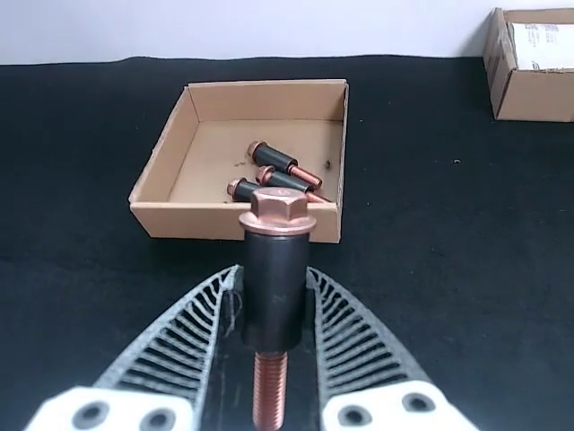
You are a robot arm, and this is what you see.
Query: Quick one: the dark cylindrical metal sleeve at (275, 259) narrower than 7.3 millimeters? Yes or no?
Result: no
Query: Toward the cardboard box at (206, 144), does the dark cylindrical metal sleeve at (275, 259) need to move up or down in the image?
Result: up
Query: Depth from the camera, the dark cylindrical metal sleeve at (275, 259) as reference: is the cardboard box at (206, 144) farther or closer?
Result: farther
